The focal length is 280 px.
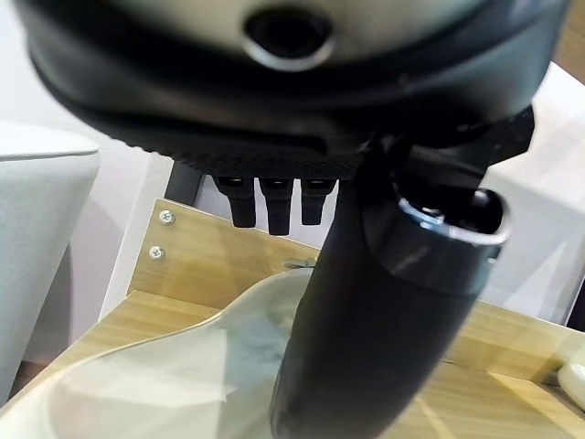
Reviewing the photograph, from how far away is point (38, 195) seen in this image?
356mm

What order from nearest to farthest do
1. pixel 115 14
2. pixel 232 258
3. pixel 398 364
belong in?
1. pixel 115 14
2. pixel 398 364
3. pixel 232 258

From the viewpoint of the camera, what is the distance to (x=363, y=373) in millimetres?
62

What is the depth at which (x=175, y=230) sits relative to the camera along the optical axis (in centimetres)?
23.0

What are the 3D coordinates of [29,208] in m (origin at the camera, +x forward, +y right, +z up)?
(0.350, -0.353, 0.032)

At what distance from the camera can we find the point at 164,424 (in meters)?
0.11

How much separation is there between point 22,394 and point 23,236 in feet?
1.21

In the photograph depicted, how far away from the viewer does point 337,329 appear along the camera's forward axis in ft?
0.20

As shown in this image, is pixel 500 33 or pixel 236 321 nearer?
pixel 500 33

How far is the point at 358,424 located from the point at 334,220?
54 mm

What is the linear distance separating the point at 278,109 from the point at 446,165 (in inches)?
1.39

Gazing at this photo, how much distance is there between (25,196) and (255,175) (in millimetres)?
428

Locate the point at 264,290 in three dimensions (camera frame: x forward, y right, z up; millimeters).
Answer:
(196, -30, -41)

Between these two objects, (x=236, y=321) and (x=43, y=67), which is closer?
(x=43, y=67)

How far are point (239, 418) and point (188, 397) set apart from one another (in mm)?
24

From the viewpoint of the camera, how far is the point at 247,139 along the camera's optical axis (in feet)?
0.19

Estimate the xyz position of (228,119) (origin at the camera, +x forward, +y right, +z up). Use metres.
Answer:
(0.053, -0.015, 0.022)

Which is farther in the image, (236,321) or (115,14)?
(236,321)

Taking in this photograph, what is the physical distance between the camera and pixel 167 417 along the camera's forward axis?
0.11 m

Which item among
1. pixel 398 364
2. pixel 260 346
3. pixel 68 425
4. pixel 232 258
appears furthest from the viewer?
pixel 232 258

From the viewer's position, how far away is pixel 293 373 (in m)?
0.07

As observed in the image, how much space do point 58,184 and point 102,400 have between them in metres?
0.40

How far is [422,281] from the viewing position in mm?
52
